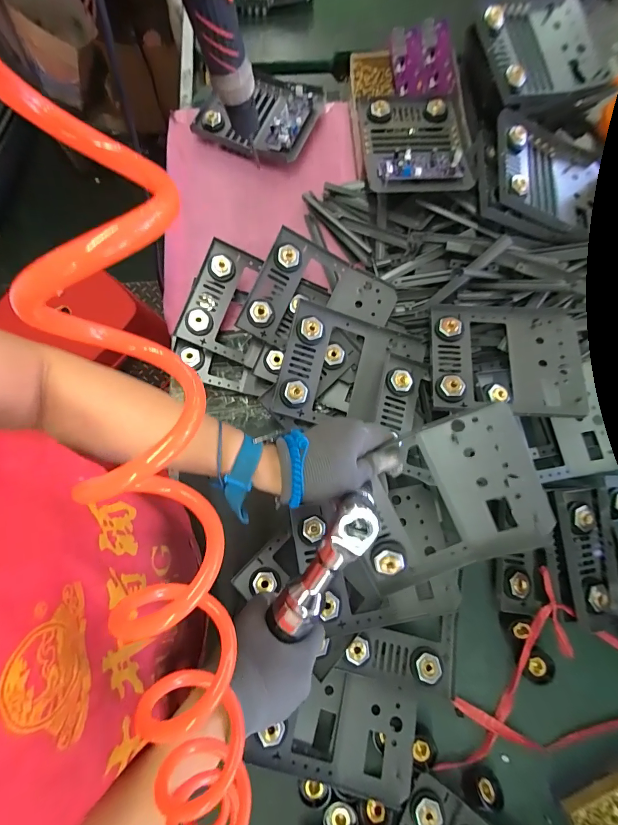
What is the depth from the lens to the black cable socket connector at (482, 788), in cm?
43.7
